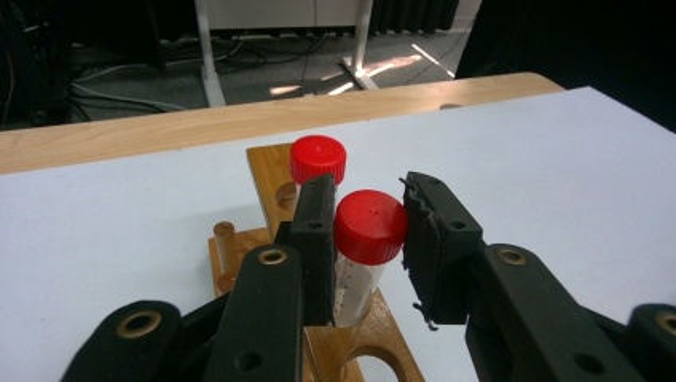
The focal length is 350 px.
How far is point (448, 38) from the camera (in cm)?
239.1
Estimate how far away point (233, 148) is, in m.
0.330
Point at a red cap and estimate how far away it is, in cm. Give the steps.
Position in the image: (372, 222)
Opposite edges: (371, 190), (371, 265)
Apparent size = 265 − 190 = 75 px
Physical size ≈ 2.0 cm
Distance from the camera = focal length × physical size / apparent size = 350 × 2.0 / 75 = 9.3 cm
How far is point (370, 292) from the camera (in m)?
0.105
